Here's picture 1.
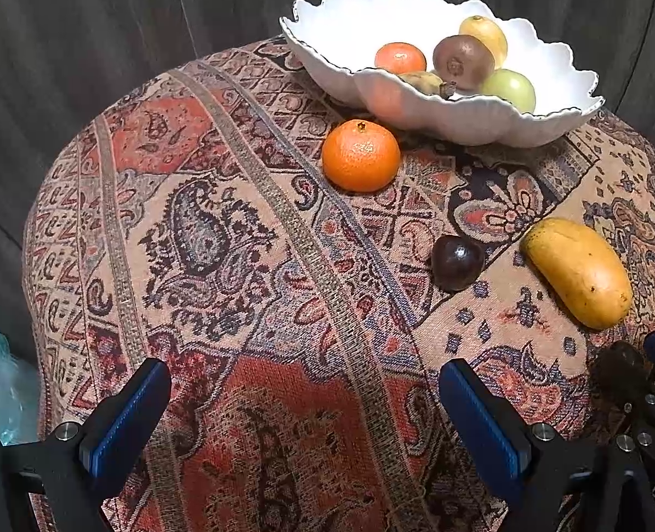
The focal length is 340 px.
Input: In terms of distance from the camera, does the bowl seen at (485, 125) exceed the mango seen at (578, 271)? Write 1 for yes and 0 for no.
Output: 1
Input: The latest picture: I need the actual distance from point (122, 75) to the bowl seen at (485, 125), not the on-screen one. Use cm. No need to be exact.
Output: 42 cm
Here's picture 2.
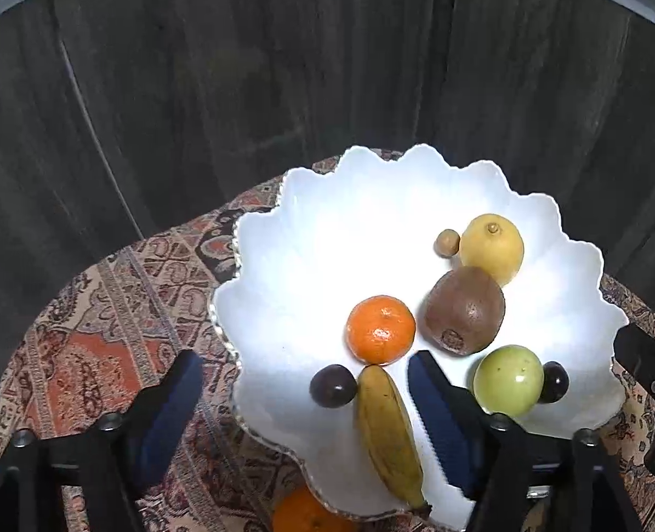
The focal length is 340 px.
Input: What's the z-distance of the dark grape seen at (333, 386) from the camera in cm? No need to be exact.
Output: 19 cm
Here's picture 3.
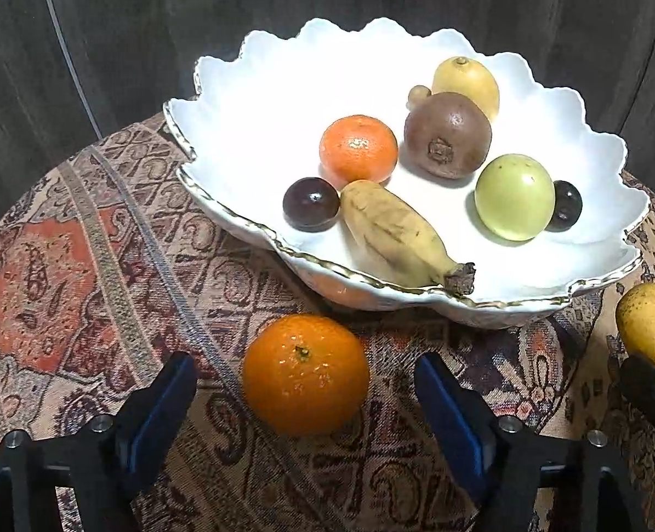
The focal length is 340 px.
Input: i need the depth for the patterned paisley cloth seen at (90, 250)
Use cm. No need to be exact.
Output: 17 cm
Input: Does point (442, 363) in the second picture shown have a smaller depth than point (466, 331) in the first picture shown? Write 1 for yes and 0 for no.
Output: 0
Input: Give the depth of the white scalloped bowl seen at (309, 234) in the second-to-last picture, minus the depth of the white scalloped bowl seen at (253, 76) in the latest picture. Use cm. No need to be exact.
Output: 5 cm
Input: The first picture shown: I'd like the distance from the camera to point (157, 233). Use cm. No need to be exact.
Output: 19 cm
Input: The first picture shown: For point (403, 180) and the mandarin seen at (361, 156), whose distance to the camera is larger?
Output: Point (403, 180)
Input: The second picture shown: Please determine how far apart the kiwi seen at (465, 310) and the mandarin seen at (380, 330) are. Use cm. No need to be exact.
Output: 5 cm
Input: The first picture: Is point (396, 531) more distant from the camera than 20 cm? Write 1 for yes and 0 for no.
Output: 0
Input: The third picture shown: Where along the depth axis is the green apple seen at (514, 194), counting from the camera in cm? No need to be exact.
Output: 15 cm
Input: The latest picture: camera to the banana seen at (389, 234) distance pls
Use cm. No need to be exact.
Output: 12 cm
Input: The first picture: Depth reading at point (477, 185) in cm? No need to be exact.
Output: 21 cm
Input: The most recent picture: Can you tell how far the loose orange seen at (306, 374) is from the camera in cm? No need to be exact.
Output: 11 cm
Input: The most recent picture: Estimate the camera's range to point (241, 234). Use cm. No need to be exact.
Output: 12 cm
